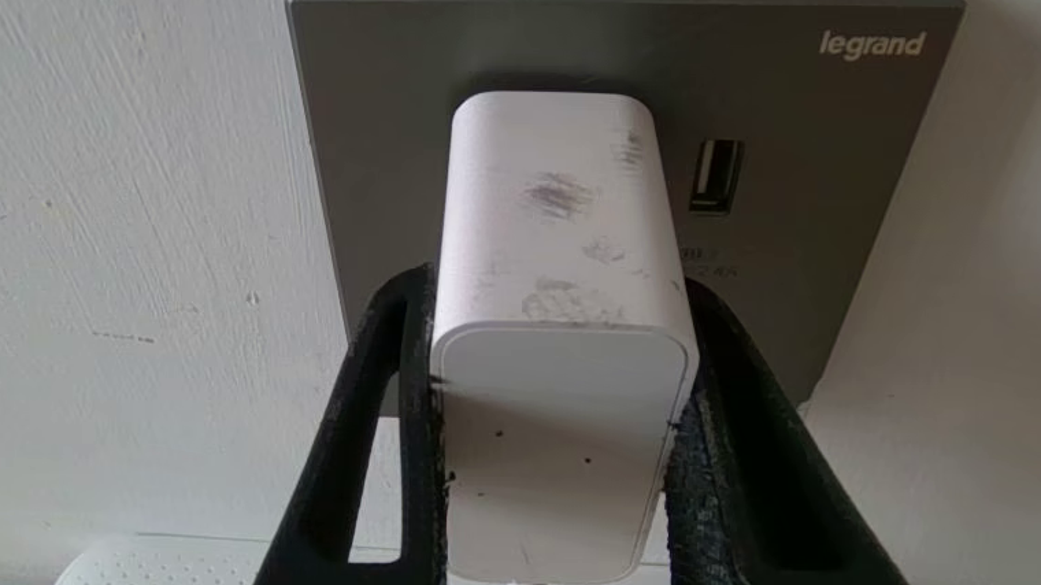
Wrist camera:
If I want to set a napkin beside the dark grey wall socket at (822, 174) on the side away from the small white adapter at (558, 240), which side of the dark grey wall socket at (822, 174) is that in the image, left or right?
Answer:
right
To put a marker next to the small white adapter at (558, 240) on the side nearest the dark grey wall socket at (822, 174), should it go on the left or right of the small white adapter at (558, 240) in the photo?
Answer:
right
